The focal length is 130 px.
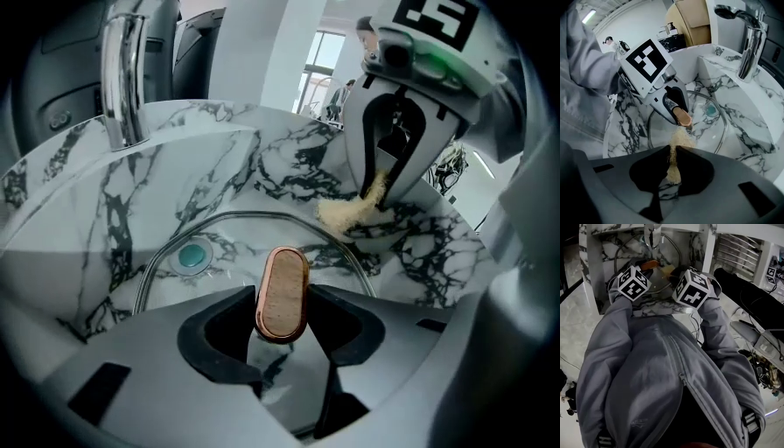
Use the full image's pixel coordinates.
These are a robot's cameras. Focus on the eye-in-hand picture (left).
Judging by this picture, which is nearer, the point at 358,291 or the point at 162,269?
the point at 162,269

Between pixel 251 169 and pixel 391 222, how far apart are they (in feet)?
0.930

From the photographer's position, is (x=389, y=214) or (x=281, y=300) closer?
(x=281, y=300)

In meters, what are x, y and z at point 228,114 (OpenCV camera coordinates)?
(-0.100, -0.213, 0.207)

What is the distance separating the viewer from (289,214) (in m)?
0.259

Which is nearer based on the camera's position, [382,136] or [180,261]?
[382,136]

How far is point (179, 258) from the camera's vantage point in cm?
15.0

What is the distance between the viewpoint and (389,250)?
0.689ft

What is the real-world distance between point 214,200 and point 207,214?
2.7cm

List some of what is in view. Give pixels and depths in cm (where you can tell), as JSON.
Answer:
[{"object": "teal drain plug", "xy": [193, 254], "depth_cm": 15.9}, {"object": "chrome faucet", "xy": [122, 78]}, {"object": "marble sink", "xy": [70, 201]}, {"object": "glass pot lid", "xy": [228, 253]}]

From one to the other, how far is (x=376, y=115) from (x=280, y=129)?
0.524ft

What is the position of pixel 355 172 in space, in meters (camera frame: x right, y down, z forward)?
(0.066, -0.043, 0.099)

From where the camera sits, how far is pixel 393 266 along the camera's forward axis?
188mm

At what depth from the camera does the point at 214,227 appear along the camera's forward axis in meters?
0.198

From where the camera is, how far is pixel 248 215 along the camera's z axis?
234mm

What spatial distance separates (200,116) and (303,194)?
0.232m

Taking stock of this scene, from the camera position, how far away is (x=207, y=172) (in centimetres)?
16.4

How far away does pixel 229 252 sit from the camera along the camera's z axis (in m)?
0.176
